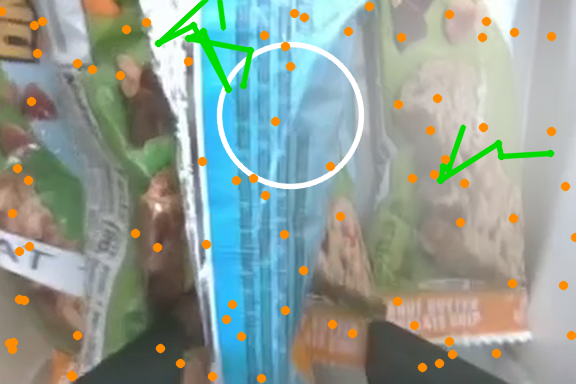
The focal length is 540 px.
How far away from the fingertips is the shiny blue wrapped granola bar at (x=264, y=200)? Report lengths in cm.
3.6 cm
